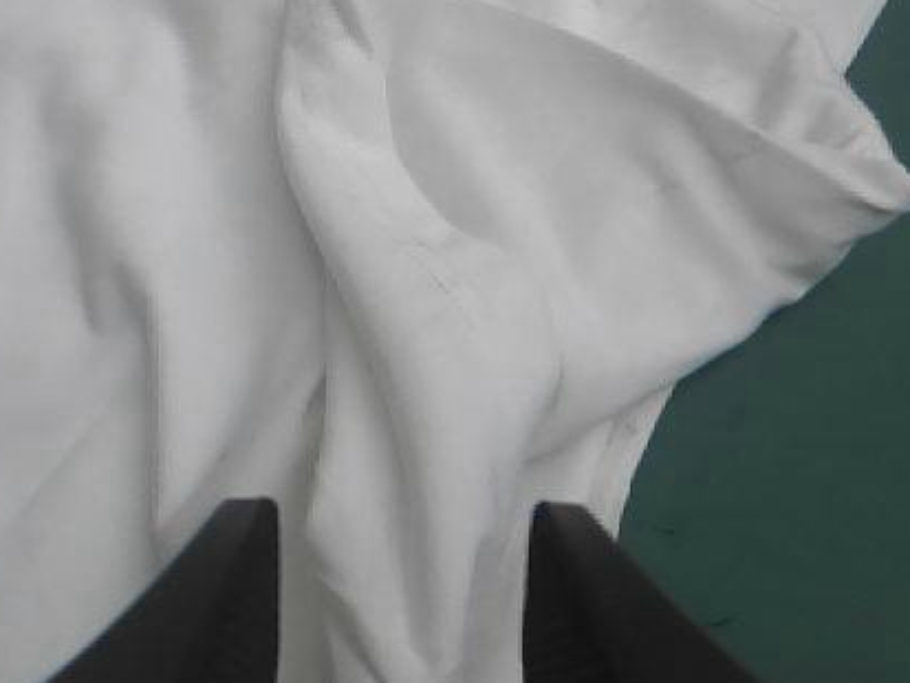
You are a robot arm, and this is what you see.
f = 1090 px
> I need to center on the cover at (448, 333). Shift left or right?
Right
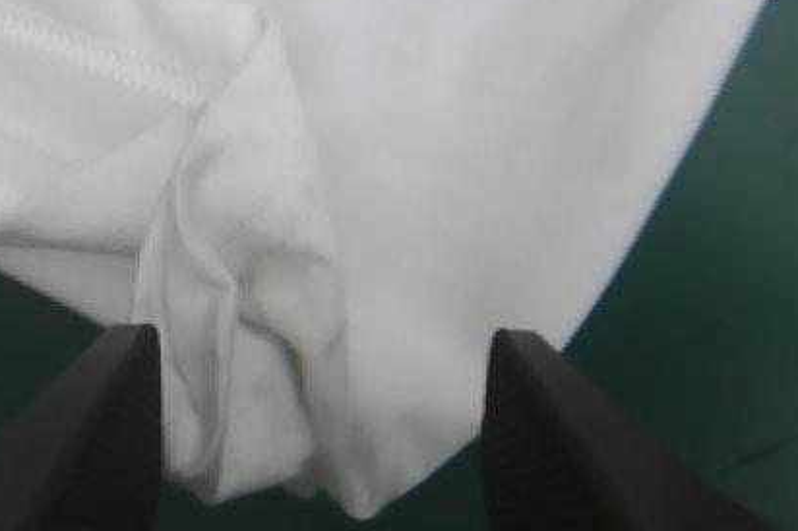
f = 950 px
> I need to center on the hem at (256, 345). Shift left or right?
Left
